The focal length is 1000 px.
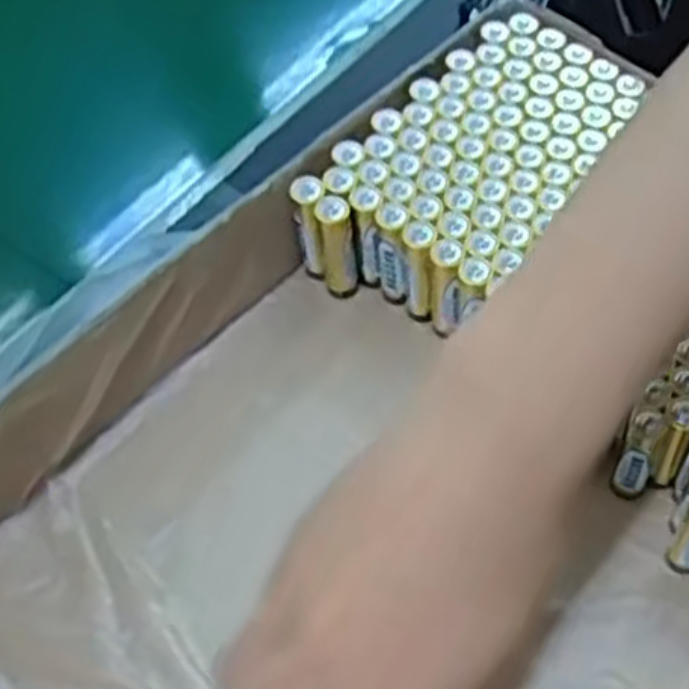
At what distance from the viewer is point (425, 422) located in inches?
11.79

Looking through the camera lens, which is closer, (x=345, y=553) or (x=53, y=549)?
(x=345, y=553)

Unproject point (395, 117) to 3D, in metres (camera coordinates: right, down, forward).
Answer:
(0.023, -0.093, 0.447)

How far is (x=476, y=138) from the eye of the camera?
44.1 centimetres

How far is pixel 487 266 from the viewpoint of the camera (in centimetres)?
39.8

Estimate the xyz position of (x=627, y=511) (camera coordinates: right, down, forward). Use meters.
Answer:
(0.107, 0.062, 0.366)

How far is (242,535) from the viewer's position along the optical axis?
380 millimetres

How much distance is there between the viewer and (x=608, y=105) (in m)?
0.446

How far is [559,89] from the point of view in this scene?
17.82 inches

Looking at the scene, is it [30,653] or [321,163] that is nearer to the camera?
[30,653]

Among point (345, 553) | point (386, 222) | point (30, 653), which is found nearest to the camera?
point (345, 553)

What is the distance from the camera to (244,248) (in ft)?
1.399

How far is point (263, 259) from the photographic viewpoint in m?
0.439

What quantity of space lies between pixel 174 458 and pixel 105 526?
0.120ft

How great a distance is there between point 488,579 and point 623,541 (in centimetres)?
10.4

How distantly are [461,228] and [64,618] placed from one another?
0.213 meters

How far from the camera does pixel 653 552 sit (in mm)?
365

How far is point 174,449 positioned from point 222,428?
0.022m

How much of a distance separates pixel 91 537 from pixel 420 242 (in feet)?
0.560

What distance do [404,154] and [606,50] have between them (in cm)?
10.8

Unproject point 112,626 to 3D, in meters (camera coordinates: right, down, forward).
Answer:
(-0.085, 0.104, 0.372)

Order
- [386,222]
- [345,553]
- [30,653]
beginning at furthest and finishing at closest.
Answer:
[386,222] > [30,653] > [345,553]
